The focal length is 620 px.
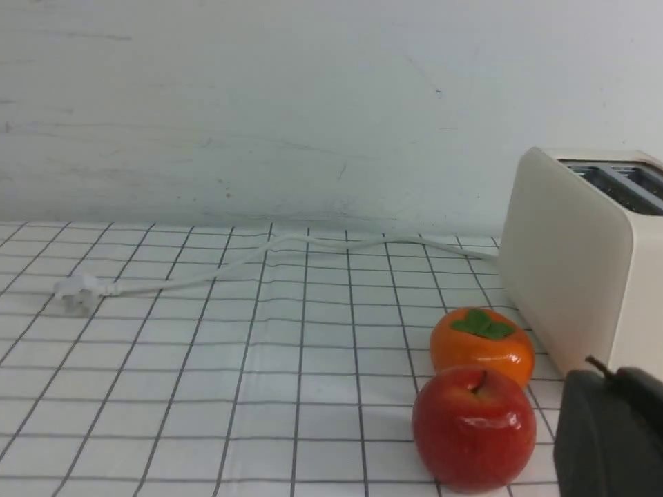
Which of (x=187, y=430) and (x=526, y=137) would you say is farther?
(x=526, y=137)

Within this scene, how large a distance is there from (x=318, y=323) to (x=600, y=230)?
25.2 cm

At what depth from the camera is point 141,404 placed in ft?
1.49

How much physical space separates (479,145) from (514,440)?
460mm

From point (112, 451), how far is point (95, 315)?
0.18 metres

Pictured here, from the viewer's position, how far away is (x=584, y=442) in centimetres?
9.7

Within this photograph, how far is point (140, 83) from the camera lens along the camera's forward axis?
0.72 metres

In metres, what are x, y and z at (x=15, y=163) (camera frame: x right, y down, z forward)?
(-0.369, -0.100, 0.756)

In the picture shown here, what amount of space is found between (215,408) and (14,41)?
0.50 meters

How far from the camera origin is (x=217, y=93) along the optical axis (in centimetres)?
72.8

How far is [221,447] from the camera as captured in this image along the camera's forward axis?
420 mm

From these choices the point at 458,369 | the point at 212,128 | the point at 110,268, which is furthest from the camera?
the point at 212,128

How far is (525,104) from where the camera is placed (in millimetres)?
736

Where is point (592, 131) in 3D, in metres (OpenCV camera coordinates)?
(0.319, -0.143, 0.750)

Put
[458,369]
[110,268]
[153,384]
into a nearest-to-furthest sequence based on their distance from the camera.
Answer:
[458,369], [153,384], [110,268]

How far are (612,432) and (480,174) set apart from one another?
0.70 metres

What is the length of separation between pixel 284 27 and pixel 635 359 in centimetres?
49.4

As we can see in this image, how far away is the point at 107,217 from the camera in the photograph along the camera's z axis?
785 mm

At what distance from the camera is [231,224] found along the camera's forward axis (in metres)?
0.79

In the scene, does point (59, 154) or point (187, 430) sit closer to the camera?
point (187, 430)

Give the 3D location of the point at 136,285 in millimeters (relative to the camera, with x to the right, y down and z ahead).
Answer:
(-183, 35, 597)

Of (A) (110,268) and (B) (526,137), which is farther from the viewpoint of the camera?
(B) (526,137)

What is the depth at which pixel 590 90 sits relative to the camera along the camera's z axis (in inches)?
28.73
